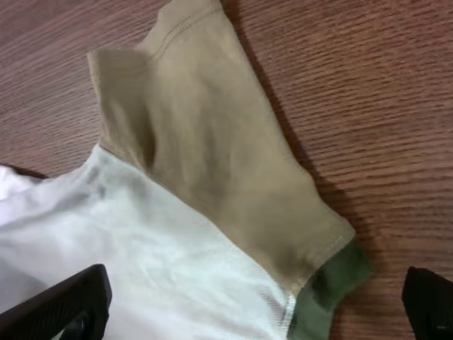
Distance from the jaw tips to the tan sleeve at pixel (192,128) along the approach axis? 69 millimeters.
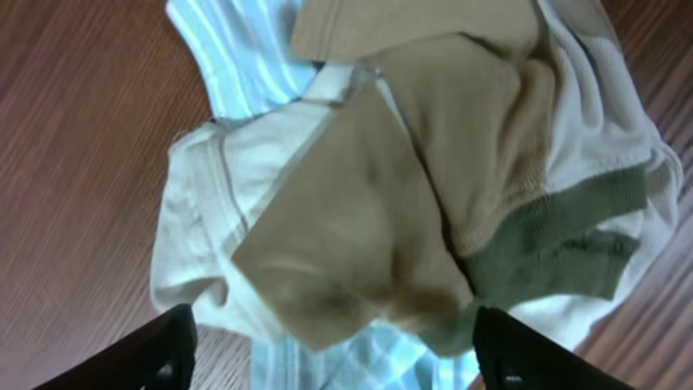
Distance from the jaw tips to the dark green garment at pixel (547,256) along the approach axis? 20 millimeters.
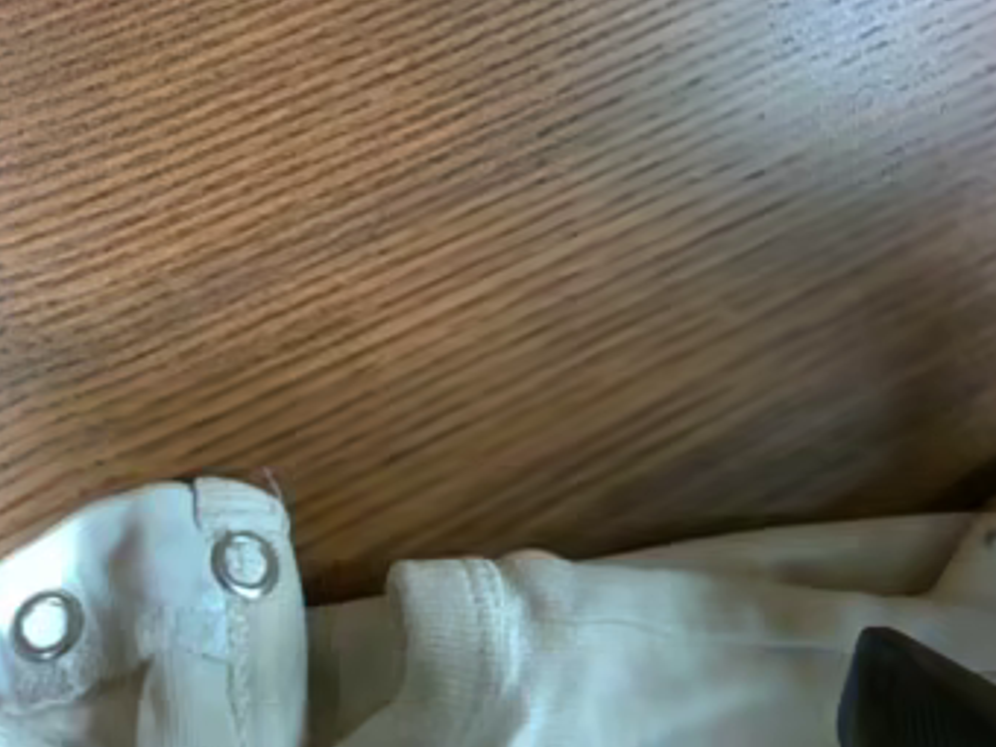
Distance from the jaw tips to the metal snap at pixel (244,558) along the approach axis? 34 millimeters.
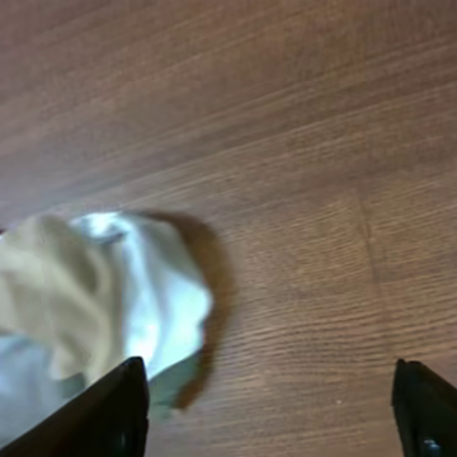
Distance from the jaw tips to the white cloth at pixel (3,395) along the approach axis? 127 millimeters.
